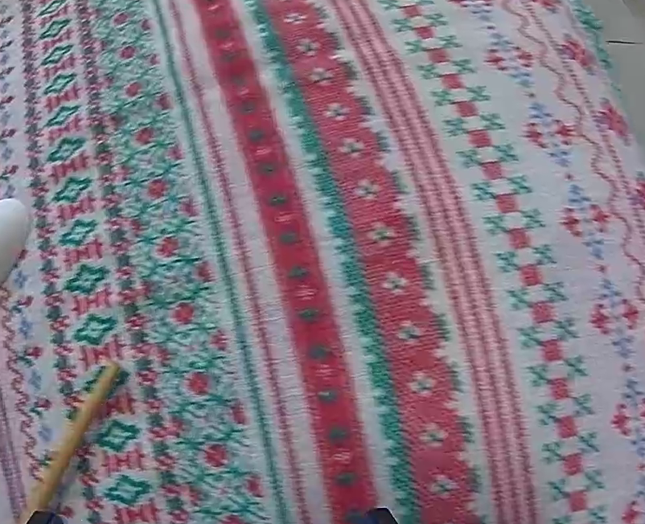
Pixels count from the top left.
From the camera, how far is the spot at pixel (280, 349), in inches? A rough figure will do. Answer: ~6 inches
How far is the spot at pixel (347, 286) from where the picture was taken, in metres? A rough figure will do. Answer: ~0.14 metres
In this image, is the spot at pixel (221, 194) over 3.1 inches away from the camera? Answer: Yep
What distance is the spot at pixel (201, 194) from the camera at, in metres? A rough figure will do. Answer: ~0.16 metres
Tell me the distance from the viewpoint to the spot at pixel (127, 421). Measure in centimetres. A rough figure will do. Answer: ~14 centimetres
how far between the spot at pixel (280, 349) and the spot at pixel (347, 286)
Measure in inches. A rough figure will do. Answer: ~1 inch
